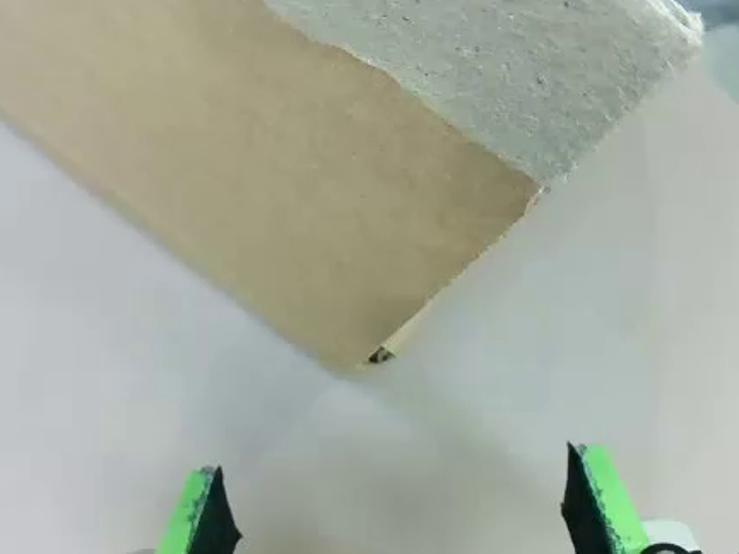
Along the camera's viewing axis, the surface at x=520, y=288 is 267 mm out.
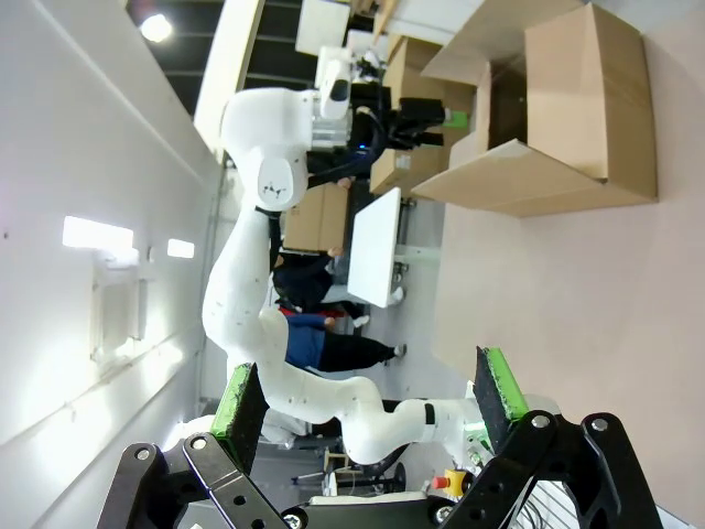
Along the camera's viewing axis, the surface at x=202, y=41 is 4577 mm out.
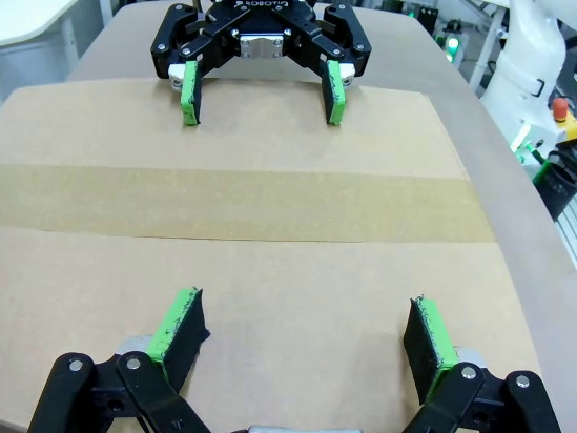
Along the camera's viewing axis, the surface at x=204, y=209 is 184 mm out.
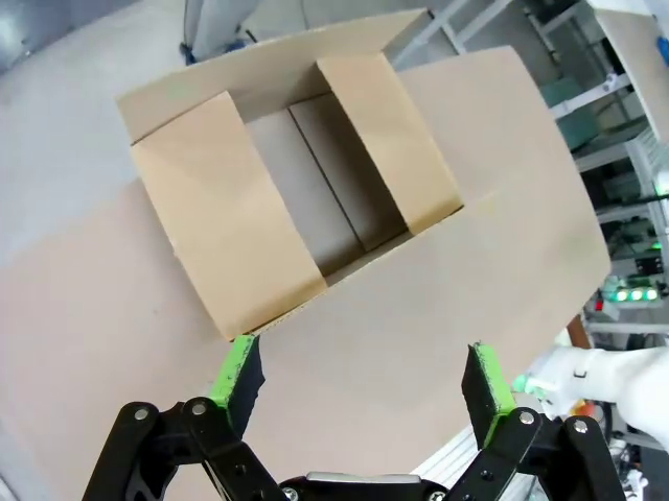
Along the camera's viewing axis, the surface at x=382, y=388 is 546 mm out.
